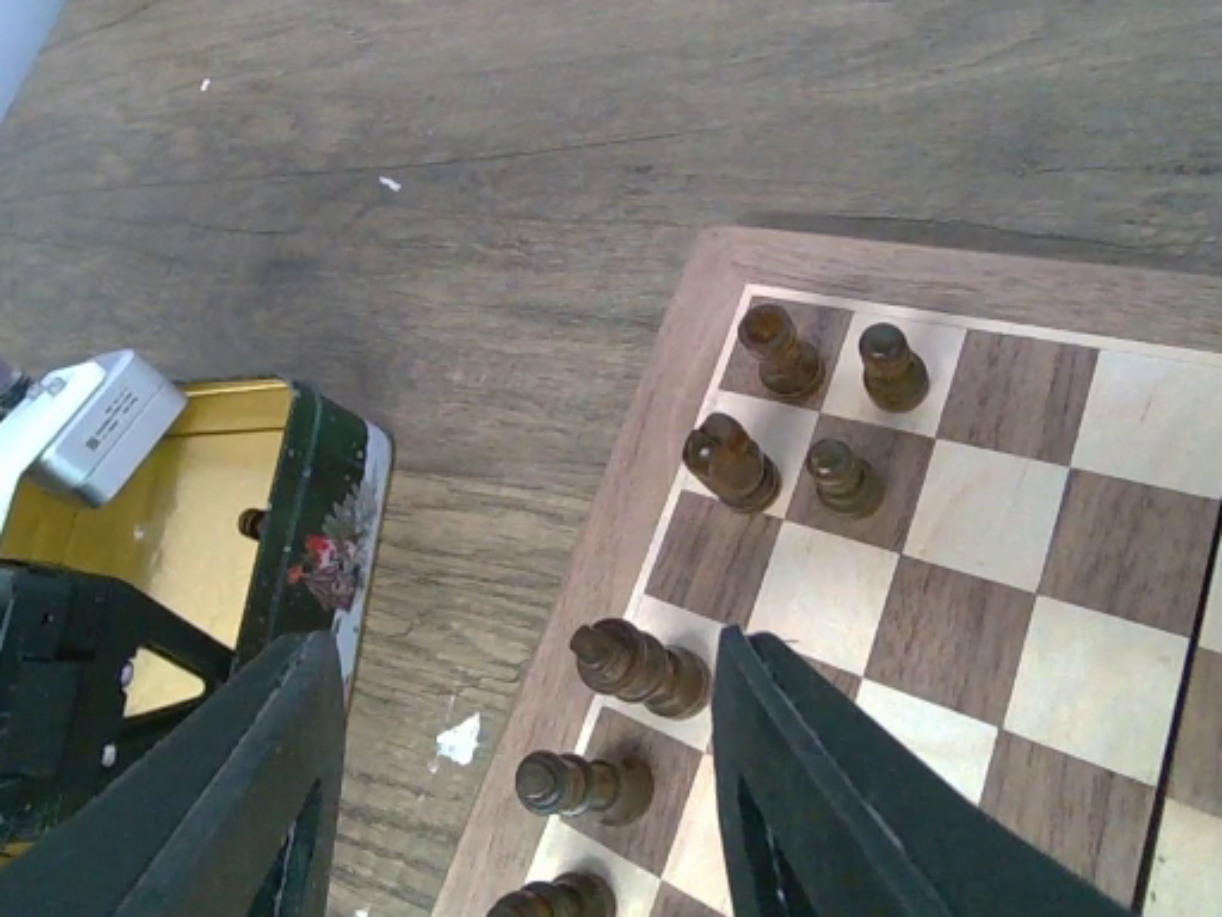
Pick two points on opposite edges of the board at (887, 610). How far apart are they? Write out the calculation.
Real size: about 14.3 cm
Opposite edges: (577, 546), (1185, 672)
Size in the image = sqrt((1185 - 577)^2 + (672 - 546)^2) = 621 px
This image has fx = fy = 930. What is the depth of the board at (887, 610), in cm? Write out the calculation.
Depth = focal length * real size / size in the image = 930 * 14.3 / 621 = 21.4 cm
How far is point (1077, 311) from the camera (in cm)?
22.7
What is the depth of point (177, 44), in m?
0.566
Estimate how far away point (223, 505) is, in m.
0.380
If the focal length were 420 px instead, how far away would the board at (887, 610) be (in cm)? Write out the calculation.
Depth = focal length * real size / size in the image = 420 * 14.3 / 621 = 9.7 cm
